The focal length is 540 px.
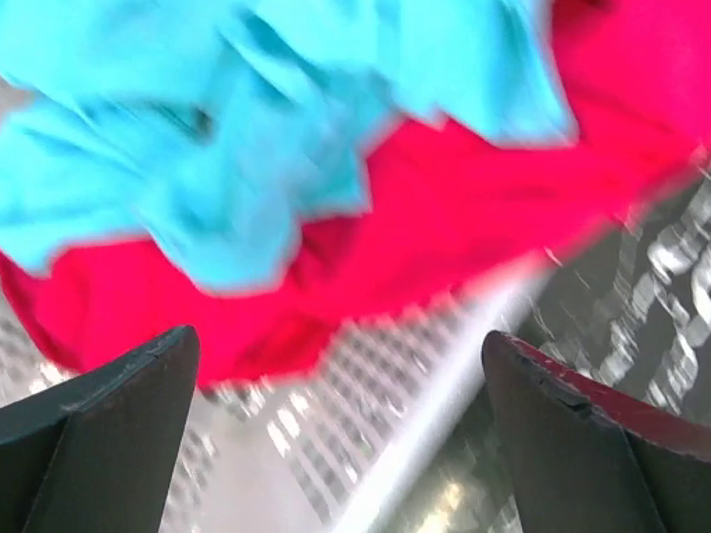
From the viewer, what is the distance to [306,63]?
179mm

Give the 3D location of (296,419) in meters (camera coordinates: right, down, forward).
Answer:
(-0.029, 0.077, 0.269)

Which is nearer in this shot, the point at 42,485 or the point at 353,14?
the point at 42,485

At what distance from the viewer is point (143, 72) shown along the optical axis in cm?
18.3

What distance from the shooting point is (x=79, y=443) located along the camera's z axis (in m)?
0.082

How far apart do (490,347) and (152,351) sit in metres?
0.091

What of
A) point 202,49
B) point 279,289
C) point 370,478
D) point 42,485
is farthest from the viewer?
point 279,289

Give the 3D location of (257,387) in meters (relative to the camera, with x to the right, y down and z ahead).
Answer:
(-0.053, 0.066, 0.292)

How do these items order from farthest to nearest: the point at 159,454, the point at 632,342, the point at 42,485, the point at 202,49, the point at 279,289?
the point at 632,342 → the point at 279,289 → the point at 202,49 → the point at 159,454 → the point at 42,485

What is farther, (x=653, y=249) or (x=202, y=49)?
(x=653, y=249)

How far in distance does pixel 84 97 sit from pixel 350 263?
0.386 feet

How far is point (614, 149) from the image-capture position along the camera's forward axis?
0.674ft

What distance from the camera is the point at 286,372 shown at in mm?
276

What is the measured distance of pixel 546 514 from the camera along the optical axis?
0.105m

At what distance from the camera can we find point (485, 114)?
0.211 metres

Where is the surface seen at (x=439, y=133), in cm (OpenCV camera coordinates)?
(3.3, -5.3, 21.7)

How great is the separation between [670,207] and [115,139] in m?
0.338

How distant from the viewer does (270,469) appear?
0.860 feet

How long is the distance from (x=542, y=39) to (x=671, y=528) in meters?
0.176

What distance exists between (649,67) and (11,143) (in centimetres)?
24.9

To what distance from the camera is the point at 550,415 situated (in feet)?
0.340

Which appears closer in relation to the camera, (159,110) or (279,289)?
(159,110)

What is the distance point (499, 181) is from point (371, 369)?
98mm
